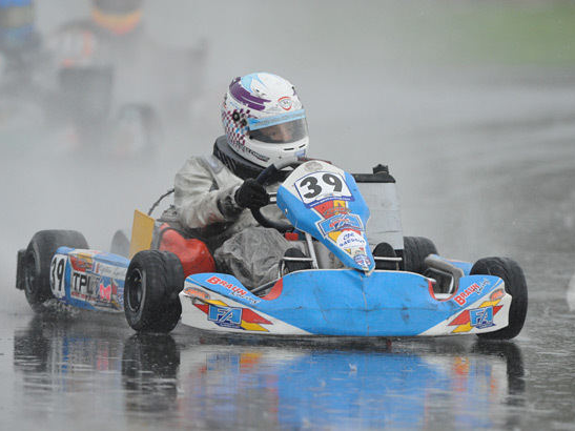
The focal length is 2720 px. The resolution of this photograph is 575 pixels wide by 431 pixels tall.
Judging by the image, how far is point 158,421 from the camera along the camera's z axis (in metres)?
9.62

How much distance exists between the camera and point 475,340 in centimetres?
1539

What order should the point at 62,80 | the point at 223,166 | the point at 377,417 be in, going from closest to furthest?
1. the point at 377,417
2. the point at 223,166
3. the point at 62,80

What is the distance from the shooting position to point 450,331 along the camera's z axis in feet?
44.6

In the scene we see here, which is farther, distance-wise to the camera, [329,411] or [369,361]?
[369,361]

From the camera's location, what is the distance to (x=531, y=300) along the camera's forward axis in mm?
19179

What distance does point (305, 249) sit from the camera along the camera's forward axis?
49.4 feet

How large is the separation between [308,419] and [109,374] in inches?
80.8

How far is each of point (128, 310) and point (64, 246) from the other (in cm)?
315

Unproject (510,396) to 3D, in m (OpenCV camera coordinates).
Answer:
(0.91, 0.74, 11.14)

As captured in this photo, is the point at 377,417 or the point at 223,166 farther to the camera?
the point at 223,166

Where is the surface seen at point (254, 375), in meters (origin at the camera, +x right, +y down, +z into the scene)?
(-0.14, 0.69, 11.74)

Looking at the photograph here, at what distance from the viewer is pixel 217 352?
1334cm

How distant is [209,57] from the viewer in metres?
47.6

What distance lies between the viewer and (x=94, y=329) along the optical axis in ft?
50.5

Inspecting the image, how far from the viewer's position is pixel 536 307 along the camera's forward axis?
18.3 meters

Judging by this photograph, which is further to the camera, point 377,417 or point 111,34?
point 111,34

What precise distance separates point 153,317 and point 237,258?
0.78m

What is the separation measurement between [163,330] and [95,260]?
203cm

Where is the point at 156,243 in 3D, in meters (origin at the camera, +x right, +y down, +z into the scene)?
(-0.77, 0.16, 16.02)

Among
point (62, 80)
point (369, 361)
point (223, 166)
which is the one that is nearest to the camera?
point (369, 361)

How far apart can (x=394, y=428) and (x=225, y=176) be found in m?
6.77

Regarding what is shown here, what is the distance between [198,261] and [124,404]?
5107mm
